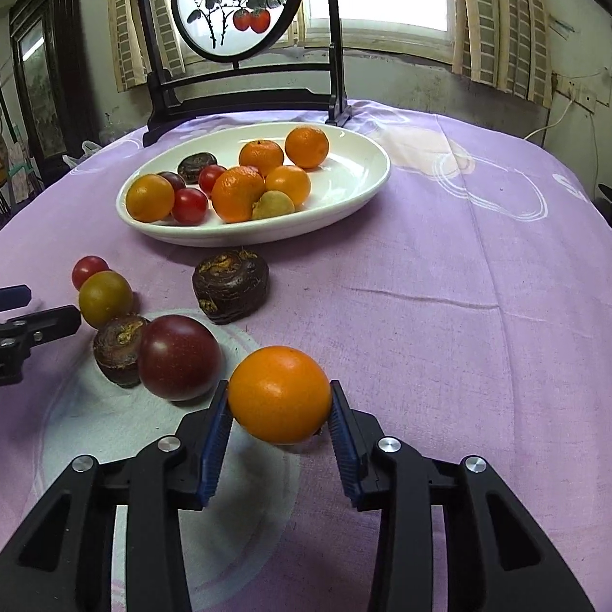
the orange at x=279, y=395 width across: 0.036 m.
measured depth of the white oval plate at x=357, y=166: 0.266 m.
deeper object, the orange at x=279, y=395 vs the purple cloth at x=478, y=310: The purple cloth.
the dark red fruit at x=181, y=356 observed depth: 0.119 m.
